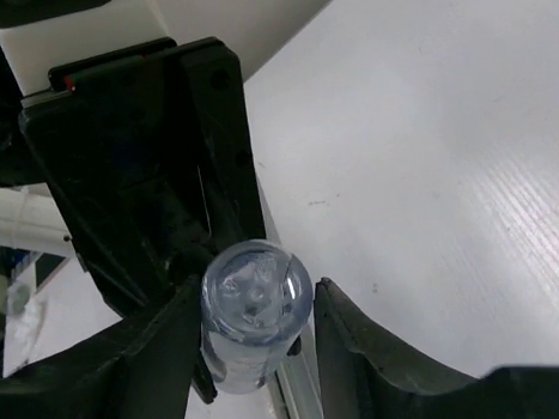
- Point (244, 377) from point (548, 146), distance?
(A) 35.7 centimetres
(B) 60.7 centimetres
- (A) 35.7 centimetres
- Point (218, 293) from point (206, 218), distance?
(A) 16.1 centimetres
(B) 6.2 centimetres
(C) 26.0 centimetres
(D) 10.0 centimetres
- (D) 10.0 centimetres
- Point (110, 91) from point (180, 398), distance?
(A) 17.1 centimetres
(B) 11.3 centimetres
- (B) 11.3 centimetres
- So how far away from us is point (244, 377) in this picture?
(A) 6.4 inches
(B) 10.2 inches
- (A) 6.4 inches
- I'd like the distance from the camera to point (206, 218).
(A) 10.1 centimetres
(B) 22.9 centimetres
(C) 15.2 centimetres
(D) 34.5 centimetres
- (B) 22.9 centimetres
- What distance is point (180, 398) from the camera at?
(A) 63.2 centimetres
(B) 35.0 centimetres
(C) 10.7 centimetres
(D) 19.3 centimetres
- (C) 10.7 centimetres
